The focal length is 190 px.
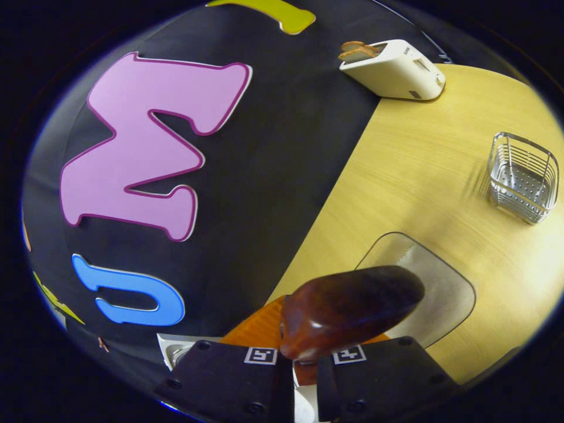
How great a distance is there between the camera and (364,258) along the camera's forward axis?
35.6 cm

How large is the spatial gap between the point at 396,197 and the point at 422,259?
5.83 inches

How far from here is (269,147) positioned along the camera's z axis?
345mm

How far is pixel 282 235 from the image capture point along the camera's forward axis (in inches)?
18.97

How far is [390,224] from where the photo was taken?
32.3 centimetres

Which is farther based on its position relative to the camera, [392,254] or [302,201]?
[302,201]

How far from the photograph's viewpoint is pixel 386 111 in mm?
374

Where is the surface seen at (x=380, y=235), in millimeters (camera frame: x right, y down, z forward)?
(196, 53, 337)

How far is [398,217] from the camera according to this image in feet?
1.02

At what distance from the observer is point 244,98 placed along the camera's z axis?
268 mm

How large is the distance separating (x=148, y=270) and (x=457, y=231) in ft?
1.93

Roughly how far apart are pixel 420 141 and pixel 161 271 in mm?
636

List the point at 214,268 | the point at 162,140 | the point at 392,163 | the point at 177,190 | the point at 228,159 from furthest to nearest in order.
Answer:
the point at 214,268 → the point at 392,163 → the point at 228,159 → the point at 177,190 → the point at 162,140

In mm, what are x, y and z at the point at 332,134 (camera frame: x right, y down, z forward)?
(114, -203, 396)

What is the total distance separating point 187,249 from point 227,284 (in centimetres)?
18.0

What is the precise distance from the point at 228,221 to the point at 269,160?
162 millimetres

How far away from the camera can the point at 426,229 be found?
0.826 feet

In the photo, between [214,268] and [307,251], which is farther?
[307,251]

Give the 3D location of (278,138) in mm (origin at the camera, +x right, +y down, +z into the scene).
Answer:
(-9, -160, 345)

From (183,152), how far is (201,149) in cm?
3.0

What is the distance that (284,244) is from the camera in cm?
50.1

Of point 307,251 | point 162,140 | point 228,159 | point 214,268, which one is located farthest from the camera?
point 307,251

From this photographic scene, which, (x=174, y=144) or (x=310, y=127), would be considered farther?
(x=310, y=127)
